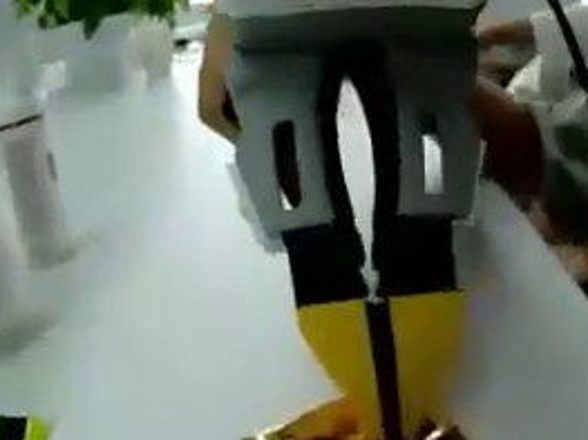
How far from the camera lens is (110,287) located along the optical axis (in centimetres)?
23.3

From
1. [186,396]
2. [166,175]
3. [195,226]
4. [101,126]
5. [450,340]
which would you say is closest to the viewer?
[450,340]

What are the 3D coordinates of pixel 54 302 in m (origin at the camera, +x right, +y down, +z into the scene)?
(-0.127, 0.037, 0.223)

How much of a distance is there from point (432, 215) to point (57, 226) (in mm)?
220

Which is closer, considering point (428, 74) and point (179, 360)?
point (428, 74)

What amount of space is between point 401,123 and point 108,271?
0.593ft

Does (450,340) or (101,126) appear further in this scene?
(101,126)

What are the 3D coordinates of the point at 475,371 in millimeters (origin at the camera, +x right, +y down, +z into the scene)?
(68, 59, 166)

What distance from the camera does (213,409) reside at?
0.16m

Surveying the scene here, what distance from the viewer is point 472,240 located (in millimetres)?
261

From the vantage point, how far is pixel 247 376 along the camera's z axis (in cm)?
17.3

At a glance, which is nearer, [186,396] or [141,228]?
[186,396]

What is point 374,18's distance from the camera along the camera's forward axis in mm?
122

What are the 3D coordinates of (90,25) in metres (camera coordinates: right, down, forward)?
(-0.389, -0.348, 0.758)

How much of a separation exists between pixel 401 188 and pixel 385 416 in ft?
0.22

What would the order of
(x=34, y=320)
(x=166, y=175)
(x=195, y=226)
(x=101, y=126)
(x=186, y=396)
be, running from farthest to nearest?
(x=101, y=126)
(x=166, y=175)
(x=195, y=226)
(x=34, y=320)
(x=186, y=396)

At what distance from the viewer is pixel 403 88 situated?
14.2cm

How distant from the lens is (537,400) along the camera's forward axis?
0.488 feet

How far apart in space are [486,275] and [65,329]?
21.0cm

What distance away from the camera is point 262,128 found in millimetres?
143

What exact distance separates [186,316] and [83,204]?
0.567ft

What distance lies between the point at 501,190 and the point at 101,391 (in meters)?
0.30

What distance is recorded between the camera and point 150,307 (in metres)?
0.22
